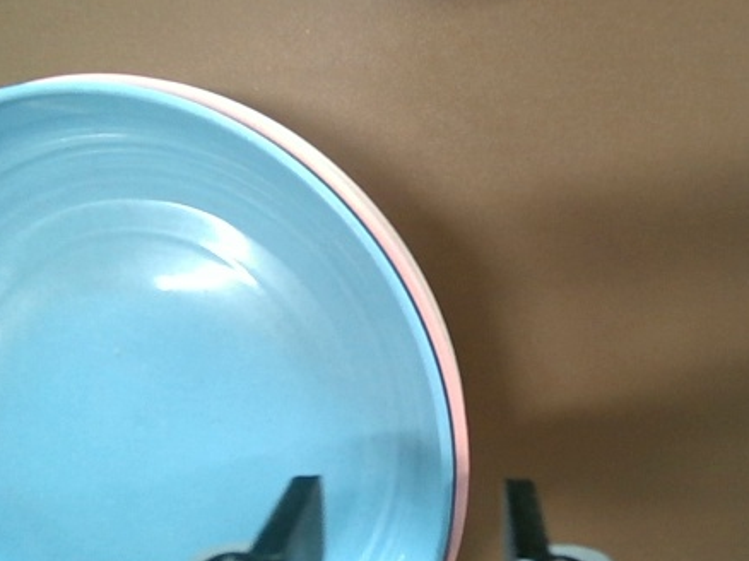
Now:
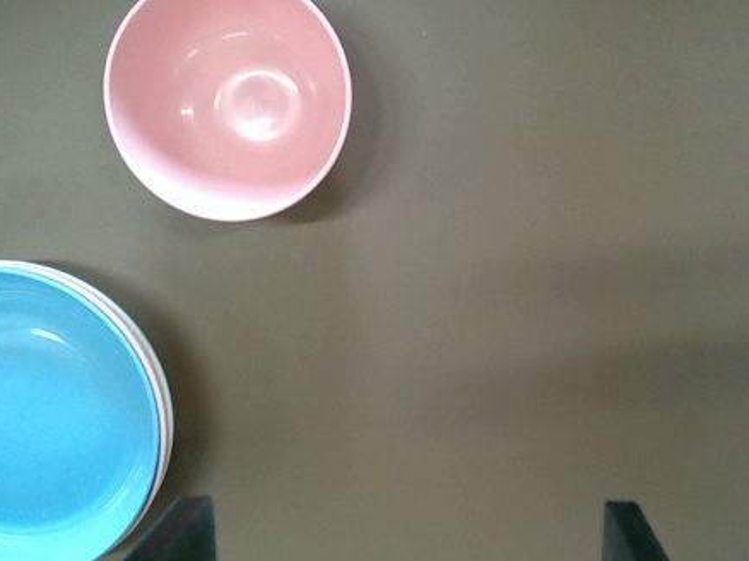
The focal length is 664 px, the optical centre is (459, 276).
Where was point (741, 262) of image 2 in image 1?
out of view
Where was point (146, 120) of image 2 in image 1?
out of view
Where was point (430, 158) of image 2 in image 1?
out of view
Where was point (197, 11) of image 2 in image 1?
out of view
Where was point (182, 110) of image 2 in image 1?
out of view
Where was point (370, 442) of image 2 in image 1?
out of view
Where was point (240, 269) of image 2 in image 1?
[581, 67]
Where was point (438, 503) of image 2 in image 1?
out of view
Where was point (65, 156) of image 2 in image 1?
out of view
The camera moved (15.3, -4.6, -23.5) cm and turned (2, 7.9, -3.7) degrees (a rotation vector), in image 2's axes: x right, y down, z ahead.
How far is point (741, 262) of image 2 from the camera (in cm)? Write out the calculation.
Same point in image 1: out of view, so can't triangulate
Depth: about 42.4 cm
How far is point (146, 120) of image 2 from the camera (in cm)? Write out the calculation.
Same point in image 1: out of view, so can't triangulate
Depth: about 37.6 cm
